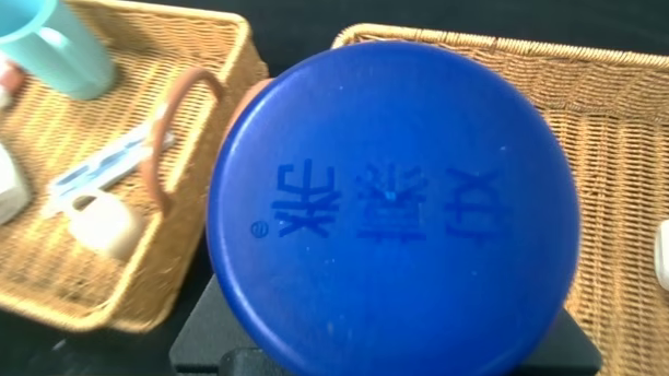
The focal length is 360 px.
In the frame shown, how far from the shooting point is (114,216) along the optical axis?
0.285 metres

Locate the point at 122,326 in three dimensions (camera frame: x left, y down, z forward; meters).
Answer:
(0.184, 0.120, 0.305)

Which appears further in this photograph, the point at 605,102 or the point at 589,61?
the point at 605,102

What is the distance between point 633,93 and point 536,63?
85mm

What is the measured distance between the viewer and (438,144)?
0.061 m

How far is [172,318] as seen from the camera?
0.999 feet

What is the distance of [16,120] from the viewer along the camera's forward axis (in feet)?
1.332

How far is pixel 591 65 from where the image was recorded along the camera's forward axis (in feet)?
0.946

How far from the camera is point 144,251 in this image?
0.863ft

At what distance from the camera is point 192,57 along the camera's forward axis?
0.415 meters

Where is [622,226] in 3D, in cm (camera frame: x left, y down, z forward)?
(-23.2, 3.1, 28.2)

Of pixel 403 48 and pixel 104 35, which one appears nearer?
pixel 403 48

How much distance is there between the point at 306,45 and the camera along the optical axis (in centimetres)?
40.3

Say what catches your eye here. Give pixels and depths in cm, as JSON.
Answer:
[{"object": "blue cap", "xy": [394, 212], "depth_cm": 5.8}]

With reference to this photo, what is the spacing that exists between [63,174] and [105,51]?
14.6 centimetres

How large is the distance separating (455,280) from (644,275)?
1.007 ft

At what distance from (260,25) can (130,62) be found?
16.3 cm

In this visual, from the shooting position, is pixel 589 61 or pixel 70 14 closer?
pixel 589 61
